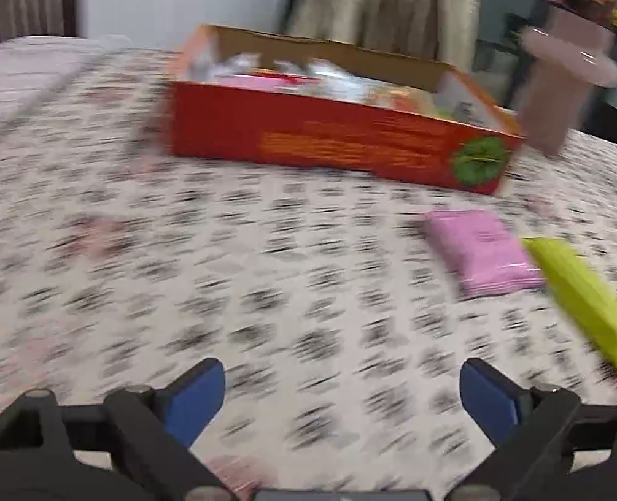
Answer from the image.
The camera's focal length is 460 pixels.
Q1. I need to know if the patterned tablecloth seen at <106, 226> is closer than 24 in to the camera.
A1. Yep

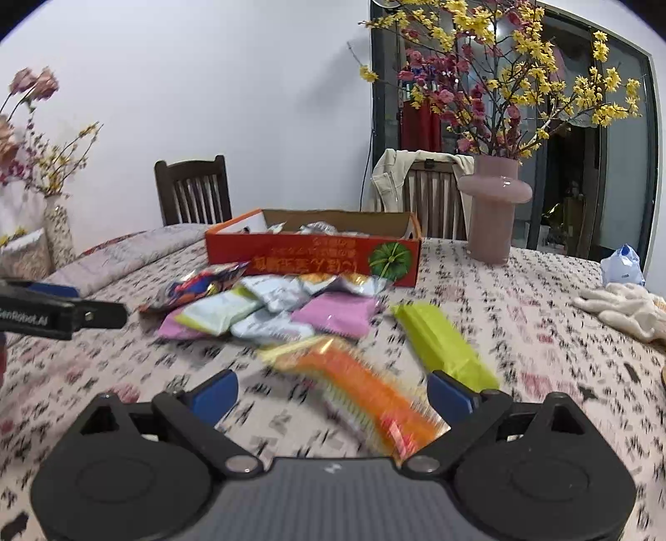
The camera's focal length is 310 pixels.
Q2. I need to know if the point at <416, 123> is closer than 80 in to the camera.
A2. Yep

